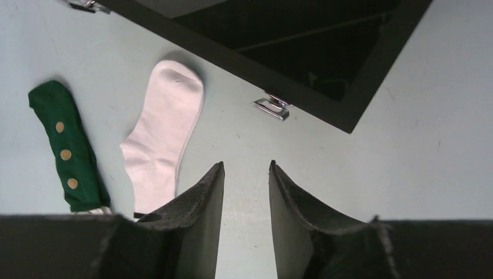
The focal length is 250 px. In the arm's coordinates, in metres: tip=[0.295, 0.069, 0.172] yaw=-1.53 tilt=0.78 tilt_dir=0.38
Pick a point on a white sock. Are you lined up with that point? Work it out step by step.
White sock: pixel (153, 146)
Where the gripper would land if lowered vertically: (289, 132)
Error right in the picture: about -0.189 m
Error up in the picture: about -0.027 m
Picture right, in the arm's axes = (cos(yaw), sin(yaw)) = (cos(-1.53), sin(-1.53)) = (0.041, -0.999)
Picture up, in the arm's axes = (-sin(yaw), cos(yaw)) = (0.999, 0.041)
Move = error right * picture right + error up * picture up = -0.189 * (0.041, -0.999) + (-0.027) * (0.999, 0.041) = (-0.035, 0.188) m
New position = tip + move = (0.295, 0.069) + (-0.035, 0.188) = (0.260, 0.257) m
Length of the move = sqrt((-0.035)^2 + 0.188^2) = 0.191 m
Lined up (within 0.02 m)? 0.191 >= 0.02, so no
